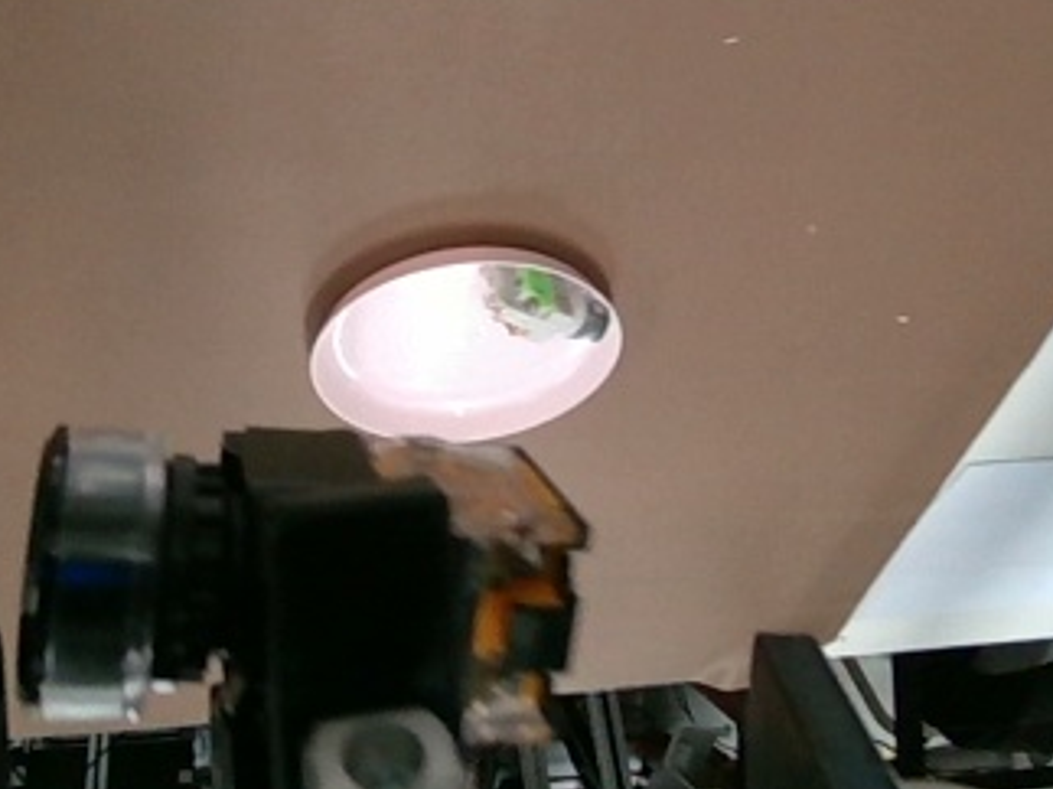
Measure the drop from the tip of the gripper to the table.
About 37.6 cm.
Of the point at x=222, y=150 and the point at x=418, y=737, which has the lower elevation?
The point at x=222, y=150.
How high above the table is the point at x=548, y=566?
About 33.8 cm.
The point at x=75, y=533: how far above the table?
About 34.0 cm.
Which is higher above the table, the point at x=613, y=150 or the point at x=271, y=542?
The point at x=271, y=542.
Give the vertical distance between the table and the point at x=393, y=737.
About 37.4 cm.
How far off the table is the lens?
About 43.4 cm.
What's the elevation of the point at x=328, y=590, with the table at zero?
About 35.5 cm.
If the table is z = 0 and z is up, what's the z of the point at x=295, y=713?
About 36.9 cm.
